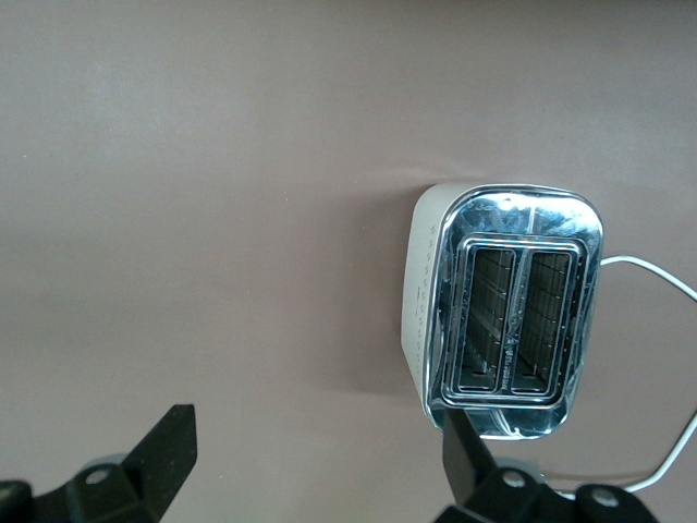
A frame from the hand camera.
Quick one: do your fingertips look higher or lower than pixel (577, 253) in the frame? lower
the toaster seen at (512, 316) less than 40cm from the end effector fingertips yes
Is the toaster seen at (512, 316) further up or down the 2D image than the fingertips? up
